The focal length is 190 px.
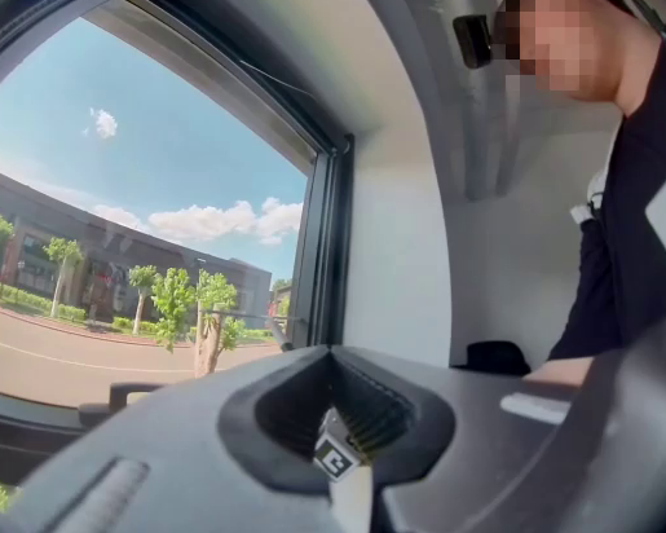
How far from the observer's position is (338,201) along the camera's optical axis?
0.514 m

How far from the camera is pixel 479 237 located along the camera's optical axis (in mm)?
1111

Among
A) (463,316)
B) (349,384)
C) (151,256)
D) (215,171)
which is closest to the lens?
(349,384)

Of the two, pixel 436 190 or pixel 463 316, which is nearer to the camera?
pixel 436 190

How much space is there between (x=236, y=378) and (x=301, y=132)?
59.0cm

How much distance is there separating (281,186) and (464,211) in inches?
49.91

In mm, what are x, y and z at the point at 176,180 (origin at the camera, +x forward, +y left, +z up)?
(323, 338, 183)

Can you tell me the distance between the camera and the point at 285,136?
0.494 metres

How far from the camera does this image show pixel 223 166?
0.403m

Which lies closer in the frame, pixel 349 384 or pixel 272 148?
pixel 349 384

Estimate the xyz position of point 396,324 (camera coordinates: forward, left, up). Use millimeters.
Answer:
(415, -139, -127)

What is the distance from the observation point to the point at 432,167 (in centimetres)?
43.9

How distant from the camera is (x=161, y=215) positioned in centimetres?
30.4

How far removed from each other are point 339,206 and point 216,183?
12.68 inches

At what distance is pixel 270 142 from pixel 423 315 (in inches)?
24.14

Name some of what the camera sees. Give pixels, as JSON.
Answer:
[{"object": "person", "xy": [638, 184]}]

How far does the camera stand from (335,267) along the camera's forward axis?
0.482 m

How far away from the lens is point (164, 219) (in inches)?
12.24
